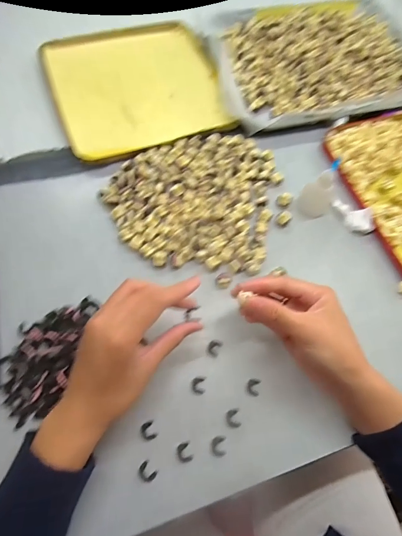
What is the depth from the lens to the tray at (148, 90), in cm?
48.9
